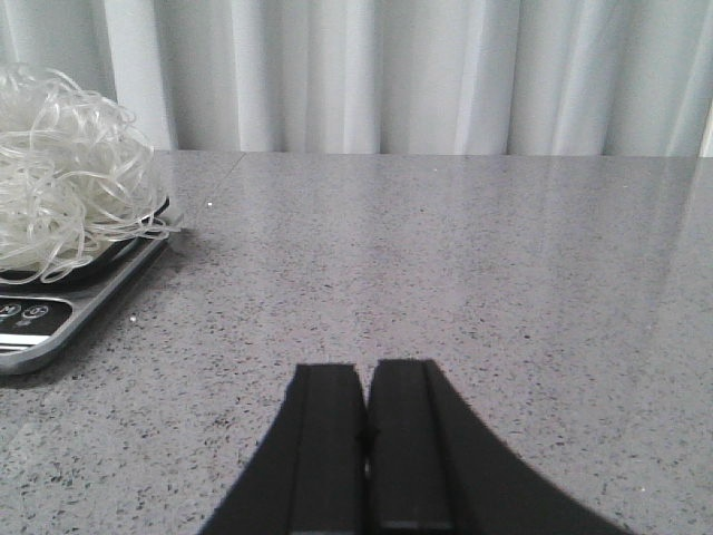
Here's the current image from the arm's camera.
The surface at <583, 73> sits 65 centimeters from the camera.
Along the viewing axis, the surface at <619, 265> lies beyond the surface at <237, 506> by 33 centimeters.
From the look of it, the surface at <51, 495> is 21 centimeters from the camera.
